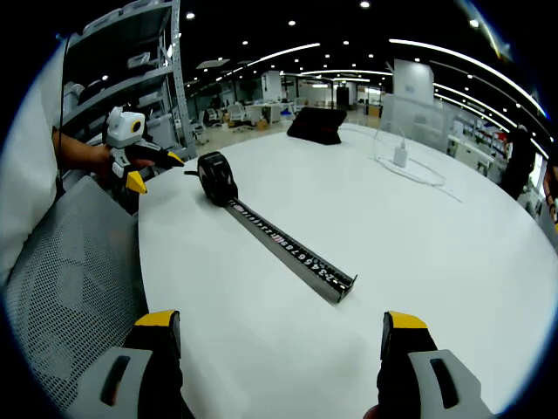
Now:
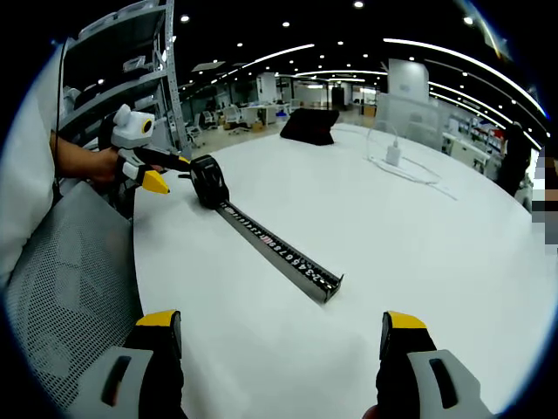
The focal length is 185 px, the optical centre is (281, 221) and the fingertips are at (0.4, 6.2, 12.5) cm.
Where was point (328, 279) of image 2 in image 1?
[342, 280]
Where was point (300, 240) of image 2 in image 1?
[311, 239]
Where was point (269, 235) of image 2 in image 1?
[281, 234]
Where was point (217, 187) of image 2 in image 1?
[226, 184]
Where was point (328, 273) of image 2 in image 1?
[341, 274]
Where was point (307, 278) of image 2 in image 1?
[320, 277]
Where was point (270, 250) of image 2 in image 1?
[282, 249]
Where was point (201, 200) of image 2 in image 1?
[209, 197]
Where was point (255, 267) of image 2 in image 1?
[264, 266]
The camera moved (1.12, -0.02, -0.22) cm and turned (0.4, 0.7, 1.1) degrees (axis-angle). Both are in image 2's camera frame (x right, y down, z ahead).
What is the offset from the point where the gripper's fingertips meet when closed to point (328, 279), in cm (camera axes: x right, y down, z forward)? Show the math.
Same point in image 1: (342, 280)
Lens distortion: small
Corrected for the turn = (342, 280) rotated by (-0.4, -0.7, -1.1) degrees = (341, 280)
Shift in x = 341 - 328 = 13 px
Pixels from centre = 341 - 281 = 60 px
Depth = (focal length * move right - pixels from centre * move ahead) / shift = (185 * 1.12 - 60 * (-0.22)) / 13 = (207.2 - (-13.2)) / 13 = 220.4 / 13 = 17.0 cm
Right of the camera: about 4.6 cm
Down from the camera: about 5.7 cm
From the fingertips = (right, down, depth) - fingertips = (4.6, 5.7, 17.0) - (0.4, 6.2, 12.5) = (4.2, -0.5, 4.5) cm
Would the fingertips close on that exact spot? no
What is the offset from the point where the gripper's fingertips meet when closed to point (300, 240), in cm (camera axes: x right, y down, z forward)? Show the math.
Same point in image 1: (311, 239)
Lens distortion: small
Corrected for the turn = (311, 239) rotated by (-0.4, -0.7, -1.1) degrees = (309, 240)
Shift in x = 309 - 300 = 9 px, too small to triangulate
Estimated depth: about 23.6 cm
Right of the camera = (x - centre x) * depth / focal length = (300 - 281) * 23.6 / 185 = 2.4 cm
Down from the camera = (y - centre y) * depth / focal length = (240 - 221) * 23.6 / 185 = 2.4 cm
From the fingertips = (right, down, depth) - fingertips = (2.4, 2.4, 23.6) - (0.4, 6.2, 12.5) = (2.0, -3.8, 11.1) cm
Would the fingertips close on that exact spot? no
